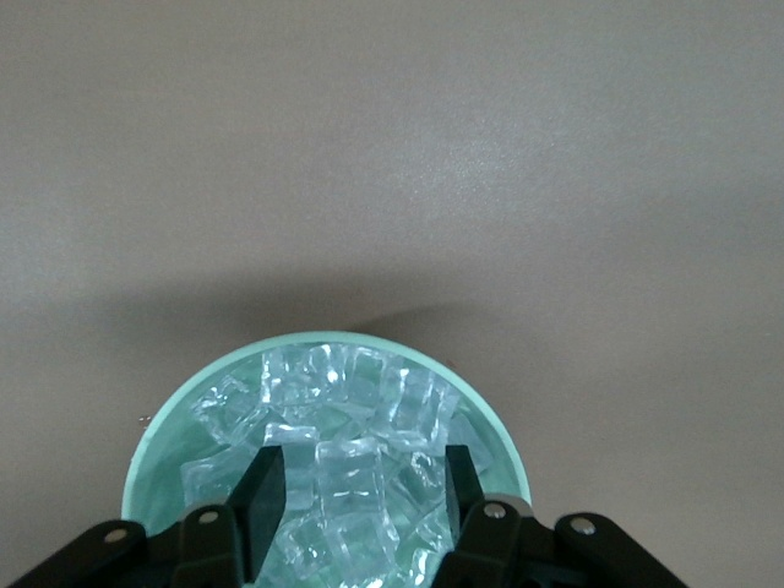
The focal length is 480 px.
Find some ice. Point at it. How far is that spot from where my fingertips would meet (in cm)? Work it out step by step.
Where the fingertips would meet: at (363, 468), depth ≈ 16.4 cm
Ice: at (461, 429), depth ≈ 16.7 cm
Ahead = object depth - fingertip depth = 16.7 - 16.4 = 0.3 cm
Right of the fingertips ≈ 3.4 cm
Down from the fingertips ≈ -1.3 cm
Distance = sqrt(ahead^2 + right^2 + down^2) = sqrt(0.3^2 + 3.4^2 + (-1.3)^2) = 3.7 cm
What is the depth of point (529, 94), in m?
0.191
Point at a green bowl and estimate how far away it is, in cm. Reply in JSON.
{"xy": [175, 440], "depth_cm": 16.2}
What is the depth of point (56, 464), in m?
0.208
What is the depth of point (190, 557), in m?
0.096
